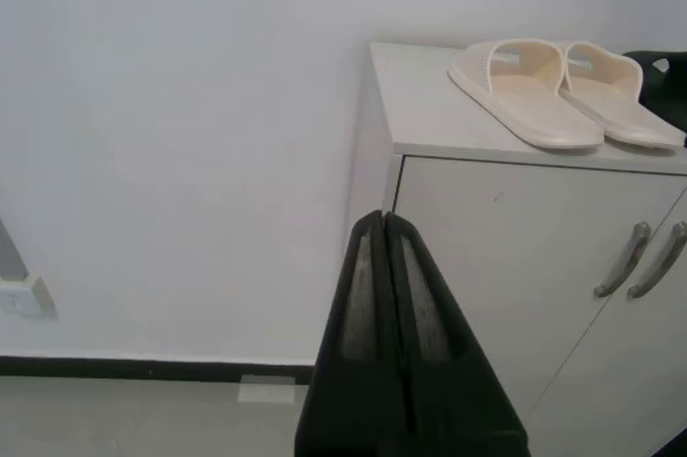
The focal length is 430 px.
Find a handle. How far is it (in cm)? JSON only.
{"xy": [640, 232], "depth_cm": 41.5}
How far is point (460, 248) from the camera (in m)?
0.42
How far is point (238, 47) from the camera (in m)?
0.58
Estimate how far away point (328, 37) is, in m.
0.58
